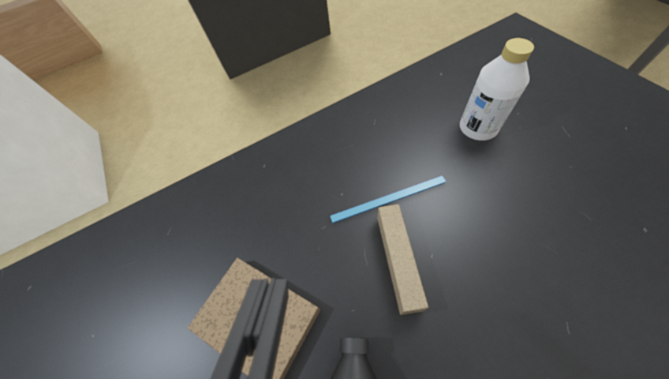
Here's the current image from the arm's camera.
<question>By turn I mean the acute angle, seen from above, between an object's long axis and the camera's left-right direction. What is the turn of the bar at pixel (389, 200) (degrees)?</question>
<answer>19°</answer>
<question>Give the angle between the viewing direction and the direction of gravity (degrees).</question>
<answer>30°</answer>
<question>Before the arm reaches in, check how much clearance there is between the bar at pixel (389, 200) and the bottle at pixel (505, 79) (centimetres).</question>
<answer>9.2 centimeters</answer>
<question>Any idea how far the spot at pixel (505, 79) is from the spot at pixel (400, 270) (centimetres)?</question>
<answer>27.1 centimeters</answer>
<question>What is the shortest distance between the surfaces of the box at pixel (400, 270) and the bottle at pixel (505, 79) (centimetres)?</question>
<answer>18.4 centimeters</answer>
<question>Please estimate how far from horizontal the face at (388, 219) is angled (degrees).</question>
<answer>0°</answer>
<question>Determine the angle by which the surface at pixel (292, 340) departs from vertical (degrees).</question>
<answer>90°</answer>
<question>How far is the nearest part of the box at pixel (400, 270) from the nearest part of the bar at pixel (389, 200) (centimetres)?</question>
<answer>1.6 centimeters</answer>
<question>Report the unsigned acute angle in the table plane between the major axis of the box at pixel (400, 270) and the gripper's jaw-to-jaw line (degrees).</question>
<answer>83°</answer>
